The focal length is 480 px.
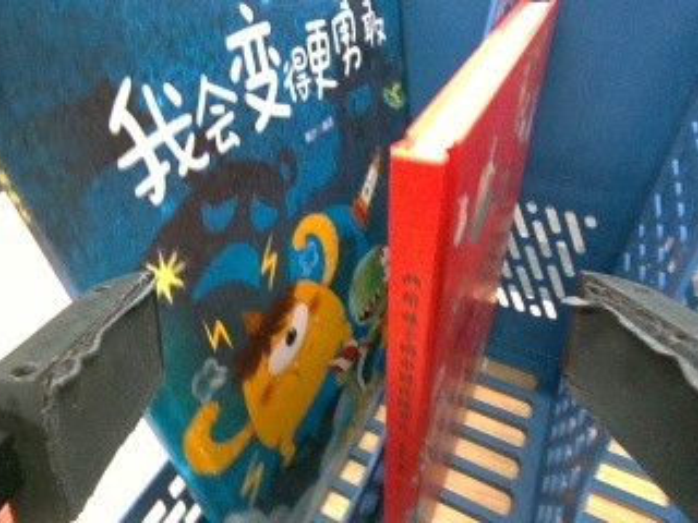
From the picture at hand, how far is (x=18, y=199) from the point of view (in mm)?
105

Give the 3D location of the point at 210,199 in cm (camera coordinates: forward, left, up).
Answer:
(15.6, 4.6, 2.1)

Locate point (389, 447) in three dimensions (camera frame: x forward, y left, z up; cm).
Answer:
(15.2, -1.3, -6.0)

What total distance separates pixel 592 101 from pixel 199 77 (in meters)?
0.194

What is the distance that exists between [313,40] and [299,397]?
0.162m

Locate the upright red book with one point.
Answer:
[454, 271]

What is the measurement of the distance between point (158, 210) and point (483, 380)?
0.916ft

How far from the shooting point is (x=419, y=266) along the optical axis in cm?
10.5

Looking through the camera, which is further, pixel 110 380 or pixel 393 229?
pixel 393 229

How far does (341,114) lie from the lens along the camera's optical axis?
21.8 cm

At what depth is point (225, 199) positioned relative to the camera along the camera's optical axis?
162 mm

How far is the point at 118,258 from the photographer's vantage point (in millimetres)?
129

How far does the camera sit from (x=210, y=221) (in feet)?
0.517

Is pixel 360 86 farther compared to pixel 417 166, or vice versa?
pixel 360 86

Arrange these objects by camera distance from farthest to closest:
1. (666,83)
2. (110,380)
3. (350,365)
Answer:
1. (350,365)
2. (666,83)
3. (110,380)

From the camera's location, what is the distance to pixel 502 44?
0.150 metres

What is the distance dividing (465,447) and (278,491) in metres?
0.137

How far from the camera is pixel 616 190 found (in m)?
0.260
